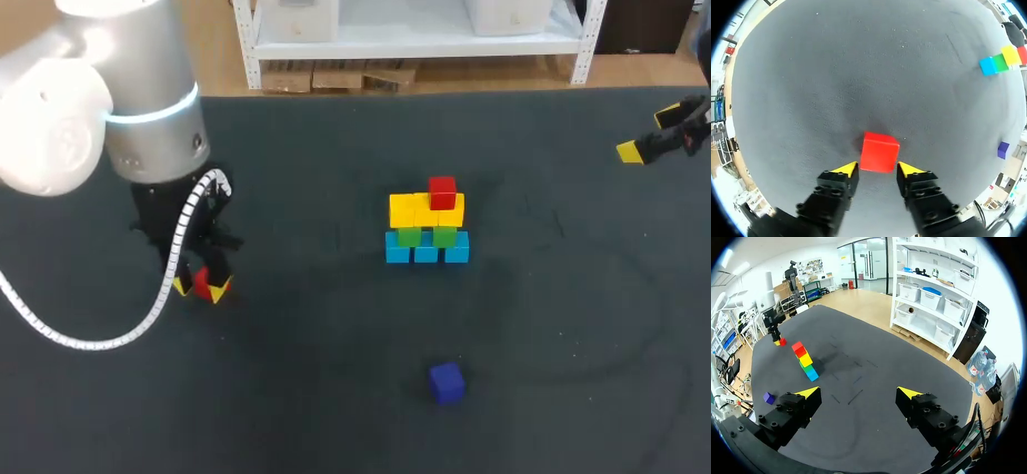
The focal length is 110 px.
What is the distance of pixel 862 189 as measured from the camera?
12.2cm

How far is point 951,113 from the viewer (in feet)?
0.375

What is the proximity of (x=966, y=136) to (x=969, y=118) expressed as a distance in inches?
1.06

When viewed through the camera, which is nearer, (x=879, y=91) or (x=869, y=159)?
(x=869, y=159)

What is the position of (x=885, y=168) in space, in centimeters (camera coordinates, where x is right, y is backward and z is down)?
(1.4, -9.1, 4.4)

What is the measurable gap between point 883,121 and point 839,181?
7.2 cm

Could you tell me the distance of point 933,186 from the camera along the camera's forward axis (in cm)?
6.1

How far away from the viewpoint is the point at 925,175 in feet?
0.232

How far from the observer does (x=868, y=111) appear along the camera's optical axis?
11.4 centimetres

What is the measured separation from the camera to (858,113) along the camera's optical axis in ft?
0.375

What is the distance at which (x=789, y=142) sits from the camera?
11.6 centimetres

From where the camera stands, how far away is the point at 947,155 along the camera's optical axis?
0.391ft

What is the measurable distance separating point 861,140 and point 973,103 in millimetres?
169

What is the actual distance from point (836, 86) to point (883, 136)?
7.1 centimetres

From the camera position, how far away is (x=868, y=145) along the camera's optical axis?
0.090 meters

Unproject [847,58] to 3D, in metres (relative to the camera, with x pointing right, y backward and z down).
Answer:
(-0.024, -0.109, -0.064)

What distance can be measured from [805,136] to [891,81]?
114 mm

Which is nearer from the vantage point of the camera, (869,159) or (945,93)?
(869,159)

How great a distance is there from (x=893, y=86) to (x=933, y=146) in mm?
86

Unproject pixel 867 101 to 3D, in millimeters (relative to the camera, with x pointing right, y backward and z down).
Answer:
(-2, -113, -17)
